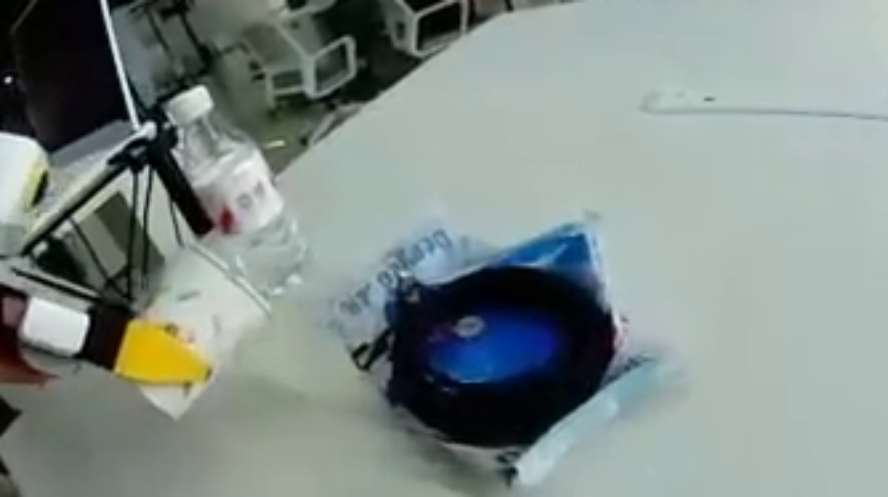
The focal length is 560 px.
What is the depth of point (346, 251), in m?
0.463
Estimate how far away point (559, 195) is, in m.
0.406
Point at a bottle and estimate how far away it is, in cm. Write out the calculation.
Position in the image: (229, 174)
Edges: (203, 206), (273, 173)
Span in the image = √((273 - 203)² + (206 - 173)²) = 77 px
True span ≈ 5.8 cm
Depth = focal length × true span / span in the image = 560 × 5.8 / 77 = 42.2 cm
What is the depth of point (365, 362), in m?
0.285
